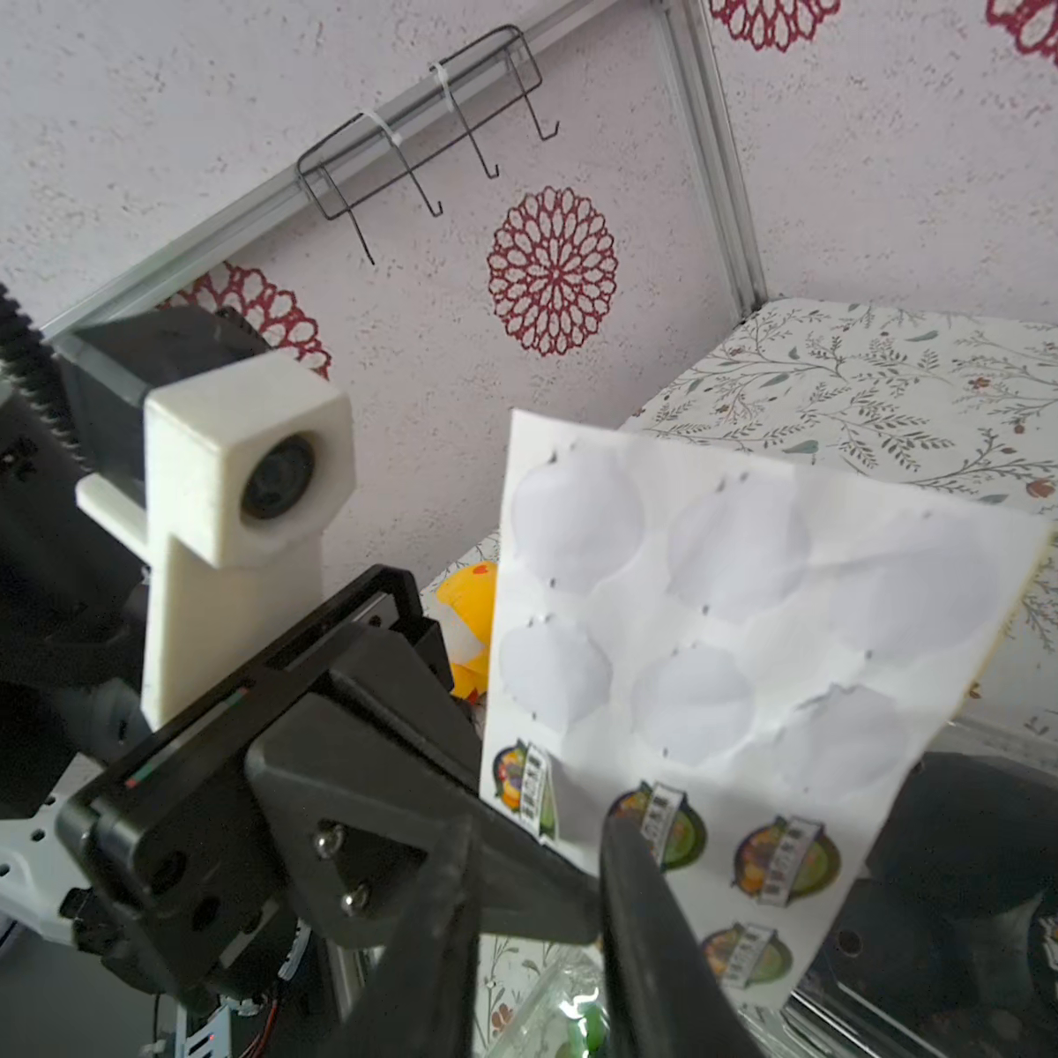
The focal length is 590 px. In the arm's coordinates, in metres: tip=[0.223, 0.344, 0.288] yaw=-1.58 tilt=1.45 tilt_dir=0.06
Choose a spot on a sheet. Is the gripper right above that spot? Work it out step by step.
Sheet: pixel (733, 641)
Where the gripper would land: below the image
Gap right in the image ≈ 0.039 m
Gap up in the image ≈ 0.024 m
Image right, in the arm's axes = (cos(yaw), sin(yaw)) = (cos(-1.58), sin(-1.58)) = (-0.009, -1.000)
Image up, in the arm's axes = (-sin(yaw), cos(yaw)) = (1.000, -0.009)
Move = gap right × image right + gap up × image up = 0.039 × (-0.009, -1.000) + 0.024 × (1.000, -0.009) = (0.024, -0.039) m
Goal = tip + move = (0.223, 0.344) + (0.024, -0.039) = (0.247, 0.305) m
Distance to move = √(0.024² + (-0.039)²) = 0.046 m
Lined up (within 0.02 m)? 0.046 ≥ 0.02, so no
